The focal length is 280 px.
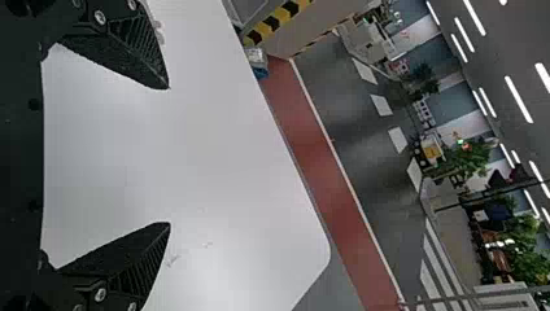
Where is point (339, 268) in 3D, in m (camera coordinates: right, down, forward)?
(0.482, 0.922, 2.255)

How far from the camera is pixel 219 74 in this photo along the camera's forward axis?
19.49 inches

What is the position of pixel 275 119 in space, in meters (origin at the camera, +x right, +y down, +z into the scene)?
(-0.030, -0.290, 2.379)

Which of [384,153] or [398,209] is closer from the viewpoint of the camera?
[398,209]

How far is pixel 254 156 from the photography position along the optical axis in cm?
47.9

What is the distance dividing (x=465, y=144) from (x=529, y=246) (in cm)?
514.6

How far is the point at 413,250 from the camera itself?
13.369 feet

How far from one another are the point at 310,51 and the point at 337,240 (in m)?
2.803

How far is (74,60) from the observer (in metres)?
0.298

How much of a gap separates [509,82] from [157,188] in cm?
844.2

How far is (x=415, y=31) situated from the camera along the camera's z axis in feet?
37.874

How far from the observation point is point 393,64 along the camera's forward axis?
12353 millimetres

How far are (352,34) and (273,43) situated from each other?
4529mm

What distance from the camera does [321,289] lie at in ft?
6.434

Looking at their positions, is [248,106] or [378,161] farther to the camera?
[378,161]

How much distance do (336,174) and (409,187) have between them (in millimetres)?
3399

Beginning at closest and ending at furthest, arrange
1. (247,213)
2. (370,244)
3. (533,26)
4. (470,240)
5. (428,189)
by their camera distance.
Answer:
(247,213), (370,244), (533,26), (428,189), (470,240)

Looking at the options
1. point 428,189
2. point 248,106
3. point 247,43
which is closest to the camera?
point 248,106

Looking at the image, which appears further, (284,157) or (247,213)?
(284,157)

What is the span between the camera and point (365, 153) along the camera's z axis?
13.632 feet

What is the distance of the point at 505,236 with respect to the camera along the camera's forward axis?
10.359 m

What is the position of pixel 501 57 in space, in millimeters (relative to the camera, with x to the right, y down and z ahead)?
(4915, -2141, 6174)

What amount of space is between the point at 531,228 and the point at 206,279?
13.867 metres
